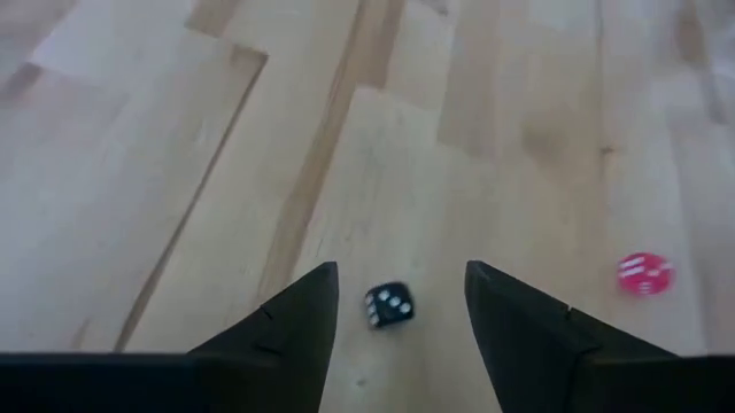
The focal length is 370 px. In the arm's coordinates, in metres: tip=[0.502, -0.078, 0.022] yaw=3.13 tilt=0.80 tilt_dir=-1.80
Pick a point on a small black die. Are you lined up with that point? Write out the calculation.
Small black die: pixel (389, 305)
Going straight down, the gripper lands at: (384, 292)
Error right in the image ~ 0.002 m
Error up in the image ~ -0.005 m
Image right, in the arm's axes = (cos(yaw), sin(yaw)) = (cos(3.13), sin(3.13)) = (-1.000, 0.012)
Image up, in the arm's axes = (-sin(yaw), cos(yaw)) = (-0.012, -1.000)
Move = error right * image right + error up * image up = 0.002 * (-1.000, 0.012) + (-0.005) * (-0.012, -1.000) = (-0.002, 0.005) m
Goal = tip + move = (0.502, -0.078) + (-0.002, 0.005) = (0.500, -0.073) m
Distance to move = sqrt((-0.002)**2 + 0.005**2) = 0.005 m
Lined up (within 0.02 m)? 0.005 < 0.02, so yes
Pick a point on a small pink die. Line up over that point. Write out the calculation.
Small pink die: pixel (641, 273)
Going straight down, the gripper lands at: (384, 292)
Error right in the image ~ 0.115 m
Error up in the image ~ 0.012 m
Image right, in the arm's axes = (cos(yaw), sin(yaw)) = (cos(3.13), sin(3.13)) = (-1.000, 0.012)
Image up, in the arm's axes = (-sin(yaw), cos(yaw)) = (-0.012, -1.000)
Move = error right * image right + error up * image up = 0.115 * (-1.000, 0.012) + 0.012 * (-0.012, -1.000) = (-0.115, -0.011) m
Goal = tip + move = (0.502, -0.078) + (-0.115, -0.011) = (0.387, -0.089) m
Distance to move = sqrt((-0.115)**2 + (-0.011)**2) = 0.116 m
Lined up already (within 0.02 m)? 0.116 >= 0.02, so no
